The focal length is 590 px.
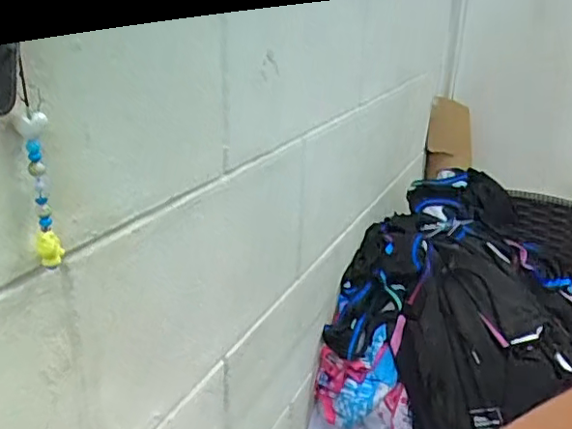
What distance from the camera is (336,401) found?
947 mm

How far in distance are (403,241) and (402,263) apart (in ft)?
0.181

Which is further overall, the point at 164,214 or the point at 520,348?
the point at 520,348

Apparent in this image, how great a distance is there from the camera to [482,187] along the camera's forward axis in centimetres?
117.2

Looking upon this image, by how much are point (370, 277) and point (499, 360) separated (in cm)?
25.1

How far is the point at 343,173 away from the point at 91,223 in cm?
84.8

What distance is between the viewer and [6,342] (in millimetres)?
356

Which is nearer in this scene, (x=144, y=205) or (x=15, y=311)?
(x=15, y=311)

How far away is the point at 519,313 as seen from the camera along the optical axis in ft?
3.073

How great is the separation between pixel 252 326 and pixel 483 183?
0.676m

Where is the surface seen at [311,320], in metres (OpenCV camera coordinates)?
(0.040, 0.166, 0.923)

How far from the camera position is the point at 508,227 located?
3.808 ft

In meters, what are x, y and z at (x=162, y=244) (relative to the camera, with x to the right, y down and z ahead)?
(-0.104, 0.026, 0.496)

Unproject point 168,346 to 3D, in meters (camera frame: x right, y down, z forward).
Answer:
(-0.106, 0.119, 0.532)

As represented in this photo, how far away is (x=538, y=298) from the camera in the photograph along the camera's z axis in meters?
1.061

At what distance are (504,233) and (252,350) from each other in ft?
2.145

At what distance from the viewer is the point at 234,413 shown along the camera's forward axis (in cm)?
68.6

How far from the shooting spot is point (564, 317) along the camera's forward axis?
3.495 ft

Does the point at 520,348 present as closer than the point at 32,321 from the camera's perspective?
No

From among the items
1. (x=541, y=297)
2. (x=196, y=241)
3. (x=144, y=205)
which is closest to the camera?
(x=144, y=205)

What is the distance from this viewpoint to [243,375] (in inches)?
27.02

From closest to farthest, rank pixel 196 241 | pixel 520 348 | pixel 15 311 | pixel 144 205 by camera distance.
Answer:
1. pixel 15 311
2. pixel 144 205
3. pixel 196 241
4. pixel 520 348

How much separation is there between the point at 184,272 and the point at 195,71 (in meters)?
0.188
